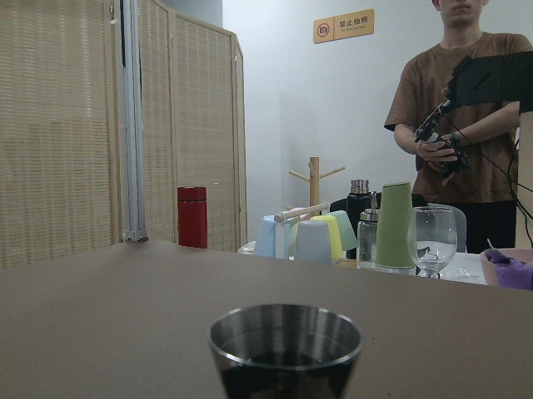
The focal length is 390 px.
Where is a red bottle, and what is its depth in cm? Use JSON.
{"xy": [191, 197], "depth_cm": 81.8}
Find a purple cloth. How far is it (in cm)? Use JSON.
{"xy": [513, 273], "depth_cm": 60.6}
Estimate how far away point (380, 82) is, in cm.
243.8
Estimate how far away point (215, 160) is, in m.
1.89
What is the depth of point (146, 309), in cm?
45.3
